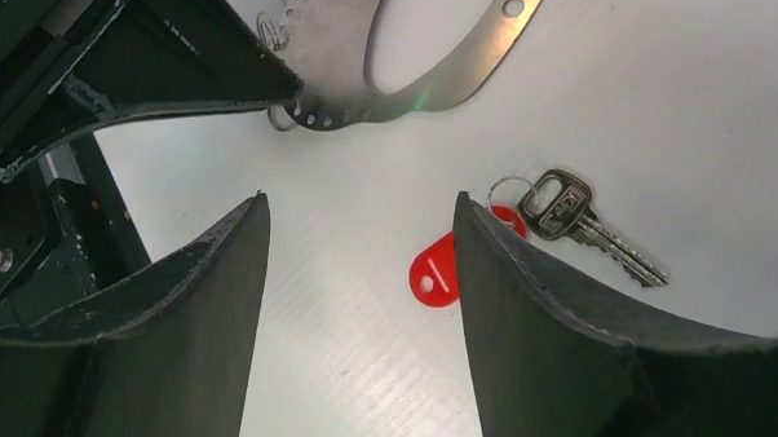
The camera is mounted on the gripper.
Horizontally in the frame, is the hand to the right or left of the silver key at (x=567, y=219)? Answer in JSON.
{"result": "left"}
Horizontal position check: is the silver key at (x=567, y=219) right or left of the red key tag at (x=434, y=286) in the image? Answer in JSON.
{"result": "right"}
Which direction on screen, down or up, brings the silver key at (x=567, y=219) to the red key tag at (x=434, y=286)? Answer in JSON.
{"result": "down"}
